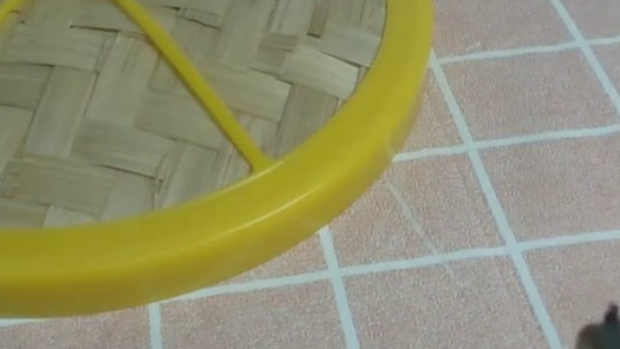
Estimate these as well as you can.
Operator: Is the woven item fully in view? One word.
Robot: No
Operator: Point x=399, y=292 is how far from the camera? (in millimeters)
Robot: About 286 mm.
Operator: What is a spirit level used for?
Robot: A spirit level is used to check whether a surface is perfectly horizontal or vertical.
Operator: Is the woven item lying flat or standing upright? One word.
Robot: Flat
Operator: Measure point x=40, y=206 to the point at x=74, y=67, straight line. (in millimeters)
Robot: About 52 mm.
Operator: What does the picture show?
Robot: A round woven item with a glossy yellow rim lies on a pinkish surface with a white grid pattern, and a small dark object shows at the lower right edge.
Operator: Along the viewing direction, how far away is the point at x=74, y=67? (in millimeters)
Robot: About 312 mm.
